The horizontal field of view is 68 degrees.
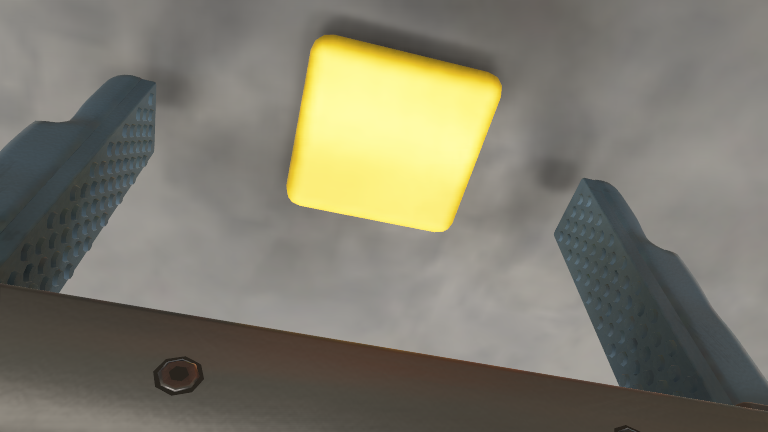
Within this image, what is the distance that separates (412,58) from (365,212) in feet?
0.149

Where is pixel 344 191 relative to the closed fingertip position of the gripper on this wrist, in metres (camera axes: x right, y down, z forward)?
(-0.008, 0.007, 0.007)

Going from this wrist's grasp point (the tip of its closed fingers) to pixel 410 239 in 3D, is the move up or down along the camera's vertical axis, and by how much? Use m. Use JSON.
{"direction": "down", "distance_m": 0.021}

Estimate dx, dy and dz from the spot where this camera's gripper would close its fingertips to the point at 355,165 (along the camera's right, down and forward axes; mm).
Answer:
(-5, 0, 3)

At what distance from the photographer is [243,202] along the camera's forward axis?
0.173 meters

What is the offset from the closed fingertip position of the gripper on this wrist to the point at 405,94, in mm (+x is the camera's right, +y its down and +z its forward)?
(8, -17, -8)

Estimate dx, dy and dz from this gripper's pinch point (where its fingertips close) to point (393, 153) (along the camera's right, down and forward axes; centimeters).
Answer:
(0.6, -0.3, 0.1)

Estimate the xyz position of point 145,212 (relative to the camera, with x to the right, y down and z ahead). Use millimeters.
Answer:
(-72, -1, 174)

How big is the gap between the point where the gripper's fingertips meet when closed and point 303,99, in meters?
0.024

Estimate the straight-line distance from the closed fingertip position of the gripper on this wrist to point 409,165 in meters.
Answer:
0.010

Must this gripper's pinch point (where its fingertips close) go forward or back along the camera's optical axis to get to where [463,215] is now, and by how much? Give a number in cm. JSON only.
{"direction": "forward", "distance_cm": 2.5}

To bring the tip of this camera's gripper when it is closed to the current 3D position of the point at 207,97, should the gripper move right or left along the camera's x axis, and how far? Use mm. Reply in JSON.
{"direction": "left", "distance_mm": 44}

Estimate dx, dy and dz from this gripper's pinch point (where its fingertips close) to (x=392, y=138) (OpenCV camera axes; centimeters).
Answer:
(0.5, -0.7, -0.2)

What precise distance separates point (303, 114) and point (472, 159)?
0.046 metres

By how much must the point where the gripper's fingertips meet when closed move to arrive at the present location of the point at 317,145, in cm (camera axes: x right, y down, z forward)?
(-1.4, -0.5, -0.1)

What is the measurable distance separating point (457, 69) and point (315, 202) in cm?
5.3

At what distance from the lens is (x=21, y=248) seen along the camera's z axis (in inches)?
3.38

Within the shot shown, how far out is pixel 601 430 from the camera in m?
0.066

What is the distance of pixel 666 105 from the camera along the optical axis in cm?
15.7

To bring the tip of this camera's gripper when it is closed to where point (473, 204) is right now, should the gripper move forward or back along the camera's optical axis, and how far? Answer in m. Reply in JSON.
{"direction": "forward", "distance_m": 0.022}
